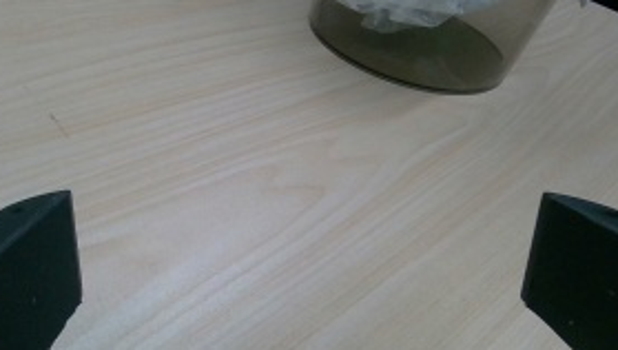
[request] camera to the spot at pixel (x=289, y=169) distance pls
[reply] 21.8 centimeters
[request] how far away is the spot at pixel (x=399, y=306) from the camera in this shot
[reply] 17.7 centimeters
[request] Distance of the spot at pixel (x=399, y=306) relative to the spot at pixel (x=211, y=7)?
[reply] 23.9 centimeters
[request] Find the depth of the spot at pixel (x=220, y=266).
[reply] 17.0 centimeters
